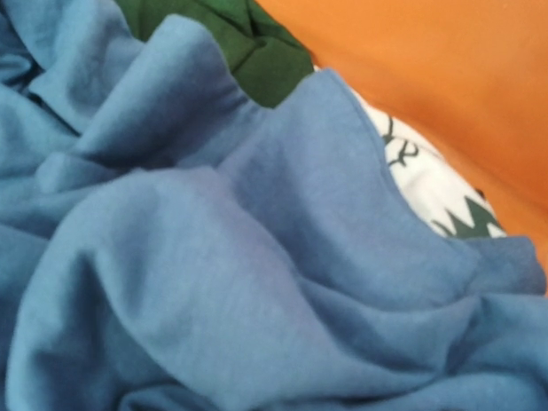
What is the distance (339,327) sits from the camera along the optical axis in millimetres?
120

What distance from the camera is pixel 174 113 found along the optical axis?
0.493ft

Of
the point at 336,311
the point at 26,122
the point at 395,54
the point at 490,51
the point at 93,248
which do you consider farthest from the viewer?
the point at 395,54

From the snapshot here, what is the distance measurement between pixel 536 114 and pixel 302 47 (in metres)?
0.122

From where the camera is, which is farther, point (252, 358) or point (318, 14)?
point (318, 14)

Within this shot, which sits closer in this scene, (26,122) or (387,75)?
(26,122)

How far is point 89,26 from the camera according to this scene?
6.28 inches

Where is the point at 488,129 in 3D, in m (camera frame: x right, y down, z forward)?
(0.106, -0.038, 0.210)

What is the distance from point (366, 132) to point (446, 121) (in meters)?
0.098

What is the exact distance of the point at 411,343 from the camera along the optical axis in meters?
0.118

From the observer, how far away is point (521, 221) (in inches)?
8.60

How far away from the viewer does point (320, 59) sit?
241 mm

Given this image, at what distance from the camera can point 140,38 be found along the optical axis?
193 millimetres

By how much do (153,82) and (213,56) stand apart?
25mm

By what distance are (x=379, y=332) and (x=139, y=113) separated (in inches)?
3.81

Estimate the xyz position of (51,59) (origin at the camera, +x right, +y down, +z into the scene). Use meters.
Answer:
(-0.088, -0.058, 0.164)

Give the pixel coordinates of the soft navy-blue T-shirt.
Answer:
(214,257)

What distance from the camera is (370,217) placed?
13.3 cm

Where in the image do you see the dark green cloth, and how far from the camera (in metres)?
[249,35], 0.225 metres
